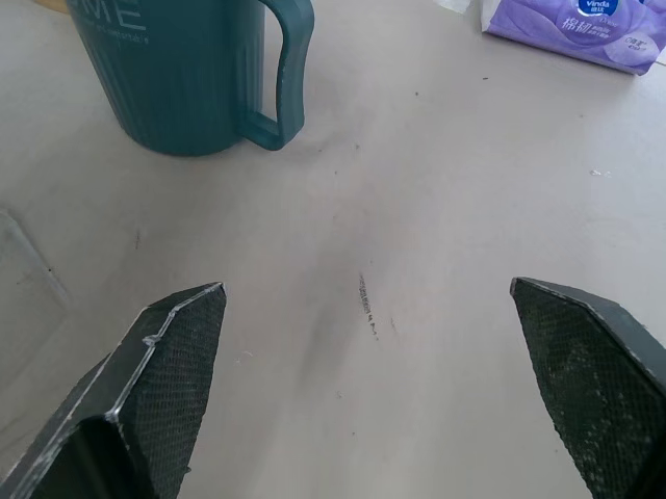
Report the depth value at point (x=23, y=145).
Approx. 19.1 centimetres
delta depth point (x=647, y=185) vs point (x=222, y=107)?
Approx. 2.9 centimetres
How much farther from the camera is point (x=303, y=157) than point (x=133, y=94)?
Approx. 2.8 centimetres
Estimate the camera's range to point (x=365, y=443).
Approx. 14.0 centimetres
Give the depth of point (x=226, y=213) relative to the camera.
Approx. 18.3 centimetres
